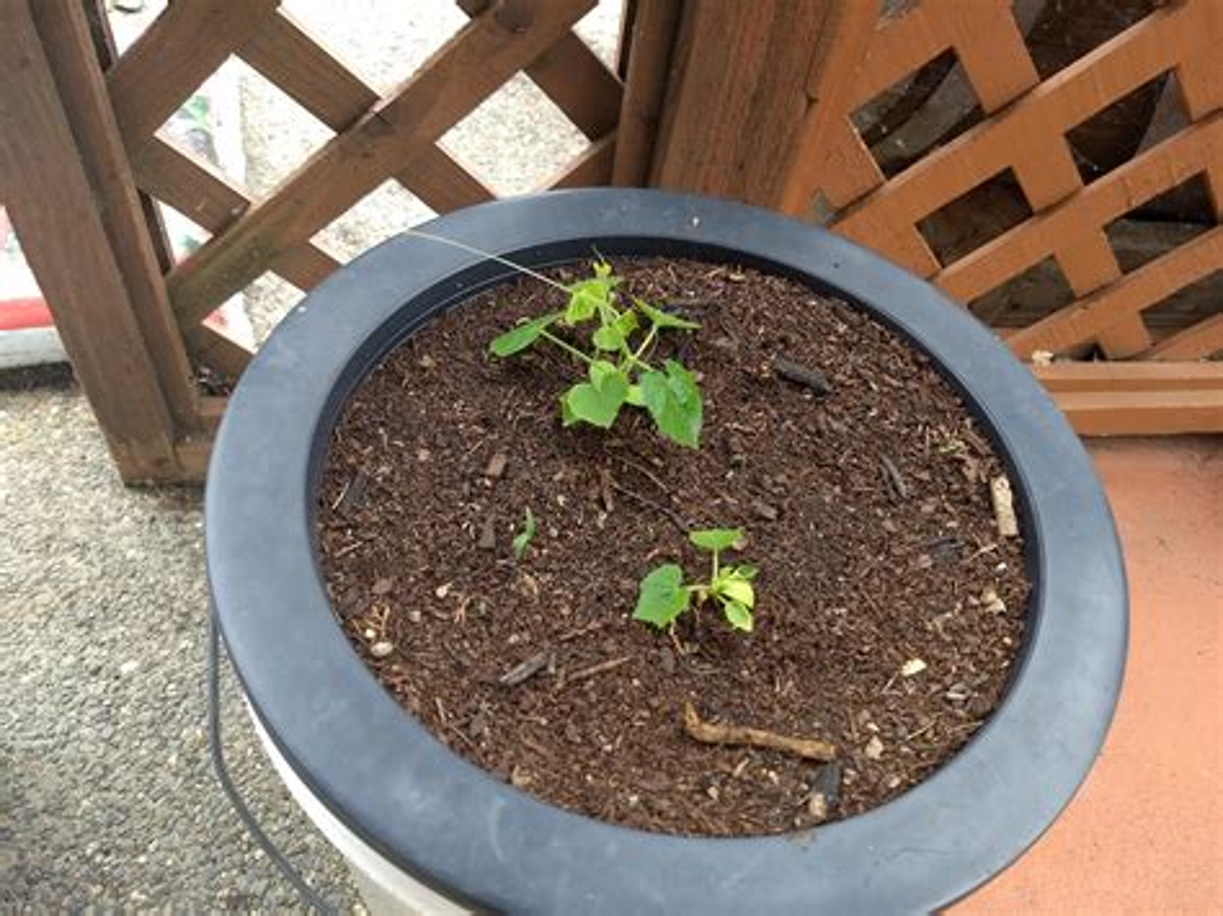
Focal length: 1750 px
Prompt: How wide is the brown dried stick at (754, 739) from the gripper's point of view (millimetres)? Roughly is fine.
Response: 9 millimetres

Prompt: Can you estimate how long the brown dried stick at (754, 739) is (millimetres)? Roughly is fine.
Response: 75 millimetres

Prompt: From this photo, how wide is the small sprout at (617, 359) (millimetres)? Roughly is fine.
Response: 102 millimetres

Prompt: How far off is the brown dried stick at (754, 739) from whoever took this picture (millimetres)? Roughly is fine.
Response: 861 millimetres

Prompt: what's the real distance the small sprout at (617, 359) to the seedling leaf at (674, 403)
(in millimetres) Roughly is fine.
Response: 88 millimetres

